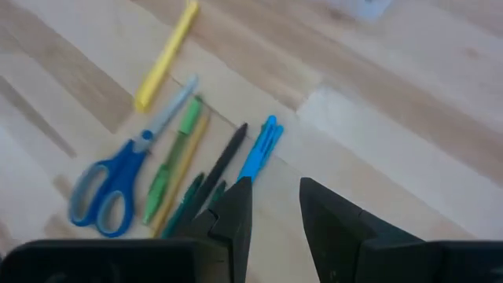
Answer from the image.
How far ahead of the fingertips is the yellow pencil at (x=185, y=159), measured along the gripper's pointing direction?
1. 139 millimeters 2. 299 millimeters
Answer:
1
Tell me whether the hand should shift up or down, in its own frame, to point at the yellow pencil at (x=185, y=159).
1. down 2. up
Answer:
1
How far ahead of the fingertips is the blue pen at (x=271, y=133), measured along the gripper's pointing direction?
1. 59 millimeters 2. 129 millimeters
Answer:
2
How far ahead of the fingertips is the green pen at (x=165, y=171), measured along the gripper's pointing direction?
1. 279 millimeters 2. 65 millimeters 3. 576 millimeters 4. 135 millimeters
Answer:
4
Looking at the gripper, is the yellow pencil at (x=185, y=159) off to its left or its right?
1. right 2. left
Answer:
2
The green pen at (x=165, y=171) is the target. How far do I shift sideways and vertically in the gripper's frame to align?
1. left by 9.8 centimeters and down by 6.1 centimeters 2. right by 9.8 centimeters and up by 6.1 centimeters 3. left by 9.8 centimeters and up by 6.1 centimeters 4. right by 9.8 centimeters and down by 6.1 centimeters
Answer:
1
